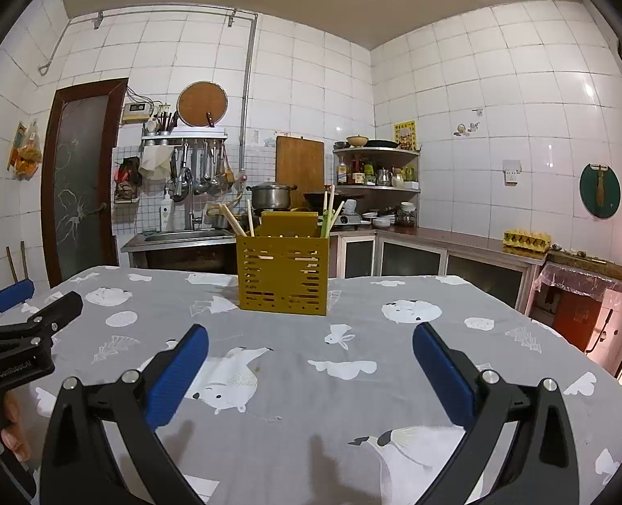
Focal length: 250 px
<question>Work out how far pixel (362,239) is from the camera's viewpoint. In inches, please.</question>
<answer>I'd estimate 63.8 inches.</answer>
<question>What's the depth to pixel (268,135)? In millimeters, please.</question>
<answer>1740 millimeters from the camera.</answer>
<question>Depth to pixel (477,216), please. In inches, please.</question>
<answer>Close to 59.8 inches.</answer>
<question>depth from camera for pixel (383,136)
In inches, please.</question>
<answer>The depth is 86.6 inches.</answer>
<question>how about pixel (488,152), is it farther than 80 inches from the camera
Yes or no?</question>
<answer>No.</answer>
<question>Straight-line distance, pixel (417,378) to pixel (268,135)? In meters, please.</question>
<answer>Around 1.880 meters, point to point.</answer>
